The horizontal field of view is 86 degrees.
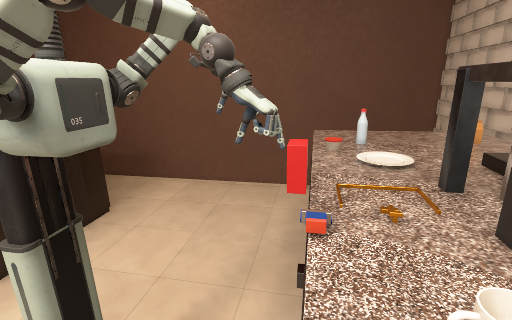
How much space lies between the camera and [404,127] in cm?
304.7

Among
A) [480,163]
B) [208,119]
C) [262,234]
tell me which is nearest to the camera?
[480,163]

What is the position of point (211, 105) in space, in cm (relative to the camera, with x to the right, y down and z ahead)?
(-56.1, -68.7, 344.3)

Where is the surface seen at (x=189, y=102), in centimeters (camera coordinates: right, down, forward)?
(-85.1, -73.6, 349.3)

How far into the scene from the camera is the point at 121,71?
34.58 inches

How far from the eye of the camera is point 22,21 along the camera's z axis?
1.358 feet

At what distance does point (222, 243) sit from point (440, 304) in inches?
75.30

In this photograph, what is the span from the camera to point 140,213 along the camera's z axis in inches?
110.88

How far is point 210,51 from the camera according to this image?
0.516 metres

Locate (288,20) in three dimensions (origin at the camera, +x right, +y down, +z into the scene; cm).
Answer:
(35.7, -153.1, 299.6)

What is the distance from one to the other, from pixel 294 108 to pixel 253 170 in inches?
37.47

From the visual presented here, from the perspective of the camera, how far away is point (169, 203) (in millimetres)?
3036

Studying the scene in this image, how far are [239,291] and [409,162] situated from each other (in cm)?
124.9

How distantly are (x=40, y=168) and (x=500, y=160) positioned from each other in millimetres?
1676

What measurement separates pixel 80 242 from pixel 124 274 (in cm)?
116.3

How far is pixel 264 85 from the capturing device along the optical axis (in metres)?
3.240

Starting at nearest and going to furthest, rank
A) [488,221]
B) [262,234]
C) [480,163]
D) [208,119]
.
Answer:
[488,221]
[480,163]
[262,234]
[208,119]

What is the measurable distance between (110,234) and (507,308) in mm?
2665

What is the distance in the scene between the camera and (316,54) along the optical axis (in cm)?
303.0

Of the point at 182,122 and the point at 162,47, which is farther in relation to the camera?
the point at 182,122

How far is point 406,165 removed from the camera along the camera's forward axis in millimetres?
1288

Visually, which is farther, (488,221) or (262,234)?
(262,234)

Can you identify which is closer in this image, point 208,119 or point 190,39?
point 190,39
